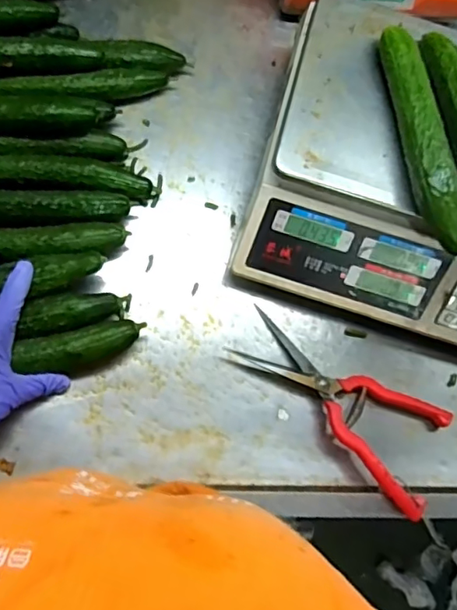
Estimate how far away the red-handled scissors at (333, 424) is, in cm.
53.1
